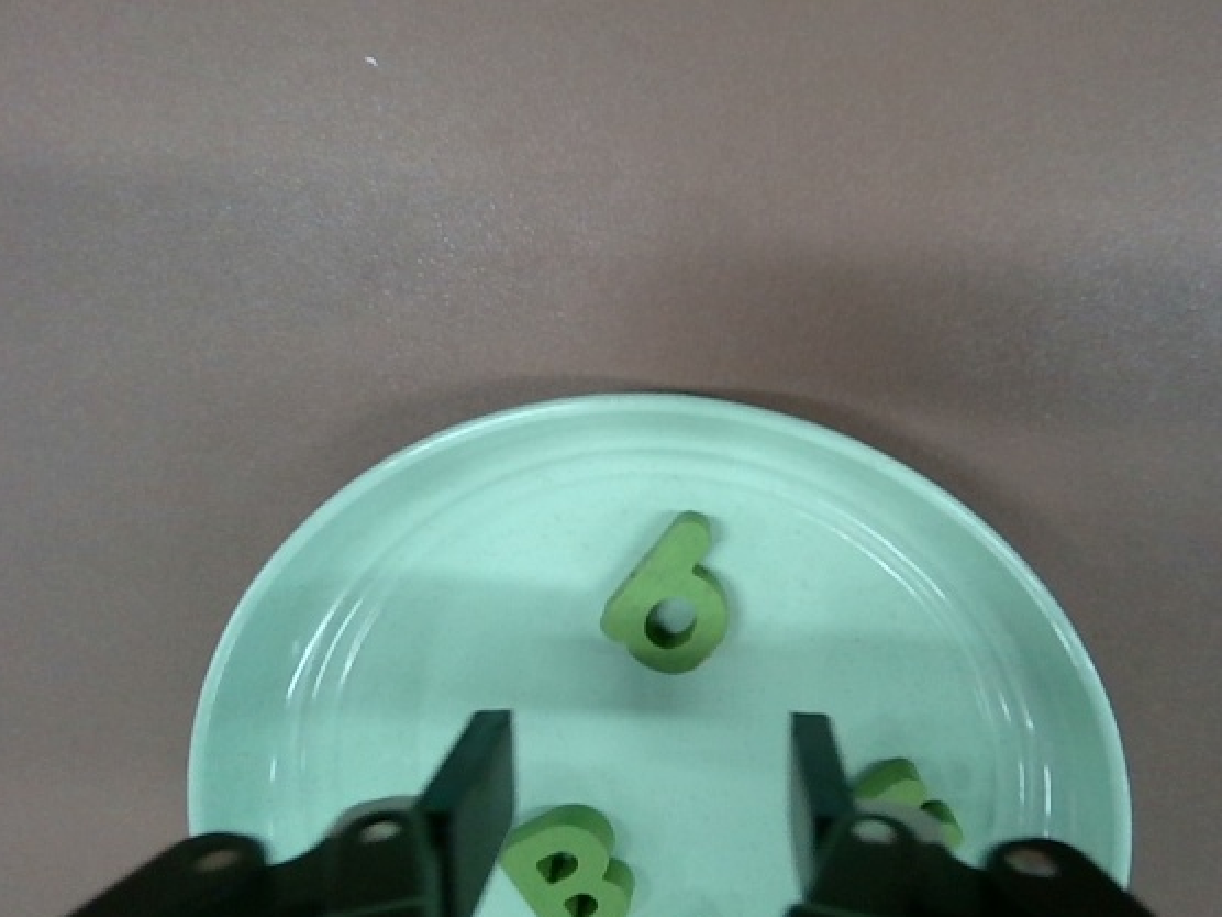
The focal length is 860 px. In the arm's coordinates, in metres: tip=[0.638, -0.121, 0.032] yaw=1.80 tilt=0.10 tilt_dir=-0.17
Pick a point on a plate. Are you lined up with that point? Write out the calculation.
Plate: at (442, 592)
Spot straight below the gripper: (663, 705)
Error right in the picture ~ -0.049 m
Error up in the picture ~ 0.028 m
Picture right, in the arm's axes = (cos(yaw), sin(yaw)) = (cos(1.80), sin(1.80)) = (-0.227, 0.974)
Picture up, in the arm's axes = (-sin(yaw), cos(yaw)) = (-0.974, -0.227)
Move = error right * picture right + error up * picture up = -0.049 * (-0.227, 0.974) + 0.028 * (-0.974, -0.227) = (-0.016, -0.054) m
New position = tip + move = (0.638, -0.121) + (-0.016, -0.054) = (0.622, -0.175) m
Distance to move = sqrt((-0.016)**2 + (-0.054)**2) = 0.056 m
Lined up (within 0.02 m)? 0.056 >= 0.02, so no
